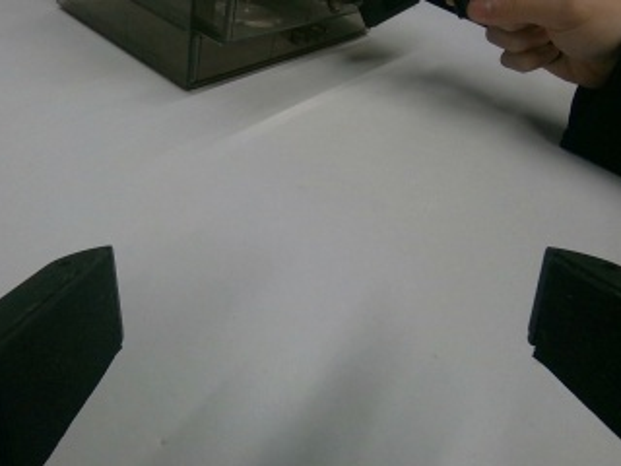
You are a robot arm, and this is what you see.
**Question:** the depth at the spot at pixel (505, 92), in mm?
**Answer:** Roughly 399mm

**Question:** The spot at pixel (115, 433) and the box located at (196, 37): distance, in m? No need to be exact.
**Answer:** Roughly 0.20m

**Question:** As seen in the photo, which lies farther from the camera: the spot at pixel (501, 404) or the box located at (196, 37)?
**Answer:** The box located at (196, 37)

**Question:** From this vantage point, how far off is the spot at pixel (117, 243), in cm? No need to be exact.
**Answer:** Roughly 16cm

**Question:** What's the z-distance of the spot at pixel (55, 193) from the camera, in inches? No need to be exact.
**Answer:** Roughly 7in

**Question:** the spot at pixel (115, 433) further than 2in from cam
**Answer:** Yes

